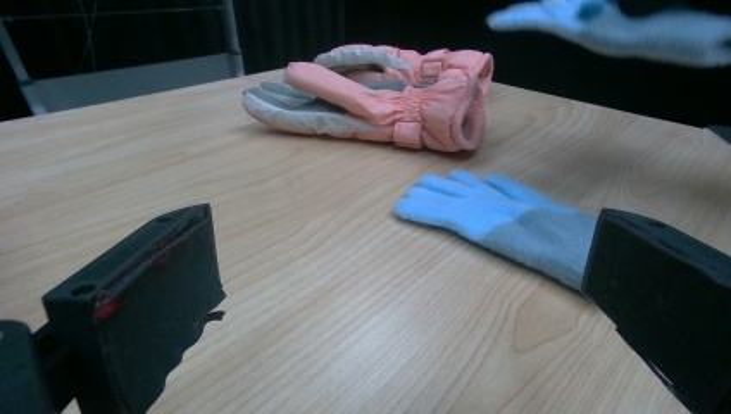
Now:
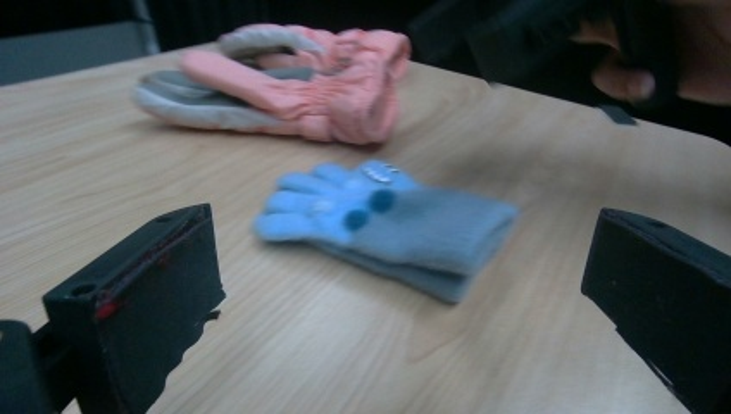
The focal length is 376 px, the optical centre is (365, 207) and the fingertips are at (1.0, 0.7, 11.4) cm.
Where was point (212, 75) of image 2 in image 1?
[315, 82]
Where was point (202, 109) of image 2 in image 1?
[303, 114]
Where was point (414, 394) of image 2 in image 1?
[522, 383]
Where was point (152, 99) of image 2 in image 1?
[259, 104]
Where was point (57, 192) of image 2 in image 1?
[179, 179]
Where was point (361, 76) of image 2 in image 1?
[453, 87]
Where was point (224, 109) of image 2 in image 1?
[323, 114]
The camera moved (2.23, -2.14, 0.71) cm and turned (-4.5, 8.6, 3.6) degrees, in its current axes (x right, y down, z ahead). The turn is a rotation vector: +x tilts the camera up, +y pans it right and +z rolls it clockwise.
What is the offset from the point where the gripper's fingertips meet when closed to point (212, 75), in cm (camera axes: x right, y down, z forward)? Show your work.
Same point in image 1: (315, 82)
Lens distortion: small
Corrected for the turn = (315, 82) rotated by (4.5, -8.6, -3.6) degrees = (244, 49)
Parallax in x = 244 − 212 = 32 px
Pixels from centre = 244 − 365 = -121 px
Depth = (focal length × move right − pixels from centre × move ahead) ÷ parallax = (376 × 2.23 − (-121) × 0.71) ÷ 32 = (838.48 − (-85.91)) ÷ 32 = 924.39 ÷ 32 = 28.9 cm
Right of the camera ≈ -11.8 cm
Down from the camera ≈ -10.3 cm
Offset = (right, down, depth) − fingertips = (-11.8, -10.3, 28.9) − (1.0, 0.7, 11.4) = (-12.8, -11.0, 17.5) cm
Is that point where the fingertips would close? no
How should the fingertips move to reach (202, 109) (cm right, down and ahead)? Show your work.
Same point in image 1: (303, 114)
Lens distortion: small
Corrected for the turn = (303, 114) rotated by (4.5, -8.6, -3.6) degrees = (234, 84)
Parallax in x = 234 − 202 = 32 px
Pixels from centre = 234 − 365 = -131 px
Depth = (focal length × move right − pixels from centre × move ahead) ÷ parallax = (376 × 2.23 − (-131) × 0.71) ÷ 32 = (838.48 − (-93.01)) ÷ 32 = 931.49 ÷ 32 = 29.1 cm
Right of the camera = (x − centre x) × depth ÷ focal length = (202 − 365) × 29.1 ÷ 376 = -12.6 cm
Down from the camera = (y − centre y) × depth ÷ focal length = (109 − 207) × 29.1 ÷ 376 = -7.6 cm
Offset = (right, down, depth) − fingertips = (-12.6, -7.6, 29.1) − (1.0, 0.7, 11.4) = (-13.6, -8.3, 17.7) cm
Is that point where the fingertips would close? no
